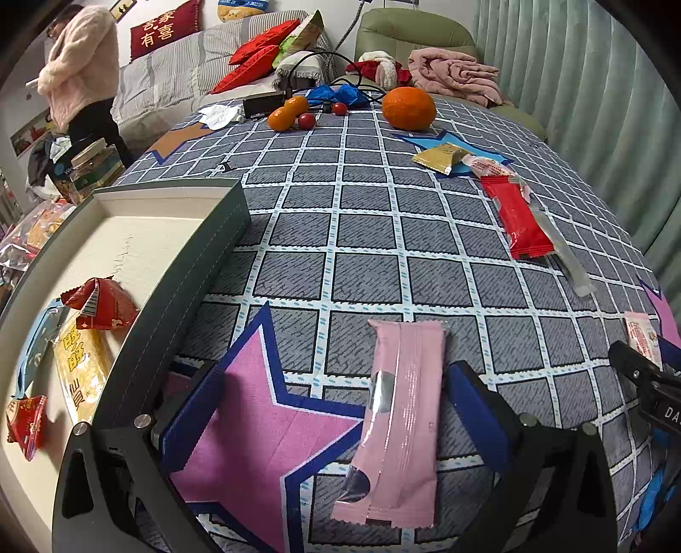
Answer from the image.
Query: Tell me the distance between the spot at pixel column 278, row 232 and the spot at pixel column 343, row 129.
A. 210 mm
B. 442 mm
C. 99 mm
Result: A.
Query: Which object, the spot at pixel column 373, row 191 or the spot at pixel column 331, row 383, has more distance to the camera?
A. the spot at pixel column 373, row 191
B. the spot at pixel column 331, row 383
Result: A.
Query: How much depth separates the spot at pixel column 248, row 366 from the spot at pixel column 368, row 135?
A. 156 mm
B. 310 mm
Result: A.
Query: The spot at pixel column 364, row 204 — depth?
A. 329 mm
B. 180 mm
C. 603 mm
D. 98 mm
Result: B.
Query: Along the viewing direction, how far away is the spot at pixel column 278, row 232?
A. 96 mm
B. 277 mm
C. 471 mm
D. 163 mm
Result: D.
Query: Along the viewing direction, how far away is the spot at pixel column 343, row 129?
A. 621 mm
B. 59 mm
C. 284 mm
D. 130 mm
Result: C.
